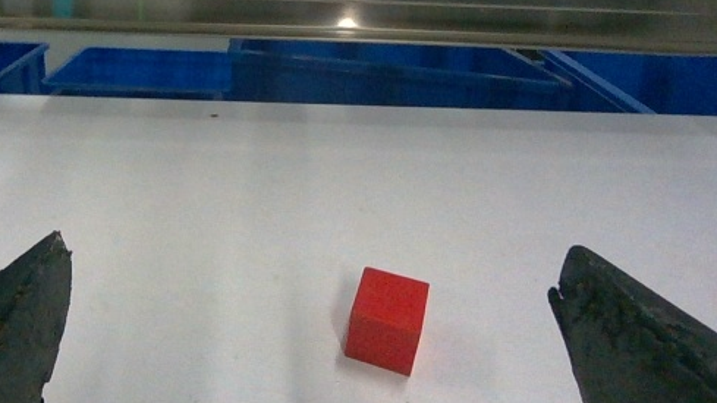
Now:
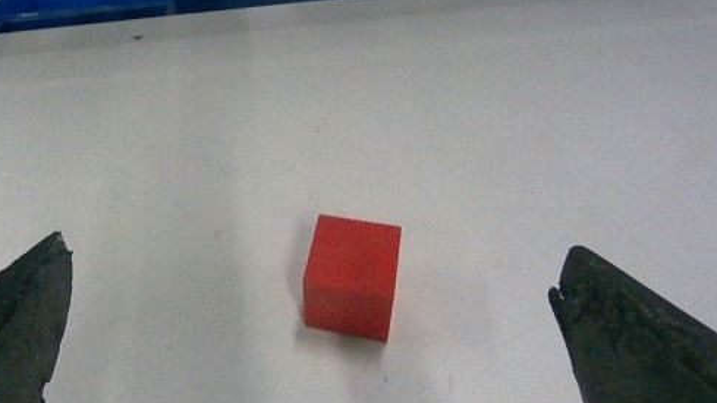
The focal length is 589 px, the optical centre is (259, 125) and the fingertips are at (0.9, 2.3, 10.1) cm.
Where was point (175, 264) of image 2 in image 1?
[239, 296]
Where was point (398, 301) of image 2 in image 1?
[422, 343]
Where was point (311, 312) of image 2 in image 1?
[351, 343]
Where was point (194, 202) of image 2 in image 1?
[256, 251]
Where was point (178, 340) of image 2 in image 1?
[241, 355]
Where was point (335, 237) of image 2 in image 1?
[376, 284]
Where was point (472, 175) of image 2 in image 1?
[490, 259]
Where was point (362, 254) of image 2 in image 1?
[397, 299]
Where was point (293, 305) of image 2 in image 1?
[336, 339]
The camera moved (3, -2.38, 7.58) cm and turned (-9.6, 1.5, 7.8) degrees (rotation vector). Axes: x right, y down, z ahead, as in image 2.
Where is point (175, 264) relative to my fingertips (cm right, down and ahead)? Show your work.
In image 1: (239, 296)
Lens distortion: small
Corrected for the turn = (239, 296) rotated by (9.6, -1.5, -7.8) degrees = (241, 196)
Parallax in y = 196 - 264 = -68 px
Pixels from centre = 196 - 125 = 71 px
Depth = (focal length · move down - pixels from centre · move ahead) / parallax = (589 · (-2.38) - 71 · 7.58) / (-68) = (-1401.82 - 538.18) / (-68) = -1940 / (-68) = 28.5 cm
Right of the camera = (x - centre x) · depth / focal length = (175 - 259) · 28.5 / 589 = -4.1 cm
Down from the camera = (y - centre y) · depth / focal length = (264 - 125) · 28.5 / 589 = 6.7 cm
From the fingertips = (right, down, depth) - fingertips = (-4.1, 6.7, 28.5) - (0.9, 2.3, 10.1) = (-5.0, 4.4, 18.4) cm
Is that point where the fingertips would close? no
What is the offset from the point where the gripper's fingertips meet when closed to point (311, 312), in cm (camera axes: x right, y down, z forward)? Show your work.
In image 1: (351, 343)
Lens distortion: small
Corrected for the turn = (351, 343) rotated by (9.6, -1.5, -7.8) degrees = (352, 224)
Parallax in y = 224 - 312 = -88 px
Pixels from centre = 224 - 125 = 99 px
Depth = (focal length · move down - pixels from centre · move ahead) / parallax = (589 · (-2.38) - 99 · 7.58) / (-88) = (-1401.82 - 750.42) / (-88) = -2152.24 / (-88) = 24.5 cm
Right of the camera = (x - centre x) · depth / focal length = (311 - 259) · 24.5 / 589 = 2.2 cm
Down from the camera = (y - centre y) · depth / focal length = (312 - 125) · 24.5 / 589 = 7.8 cm
From the fingertips = (right, down, depth) - fingertips = (2.2, 7.8, 24.5) - (0.9, 2.3, 10.1) = (1.3, 5.5, 14.4) cm
Is that point where the fingertips would close? no
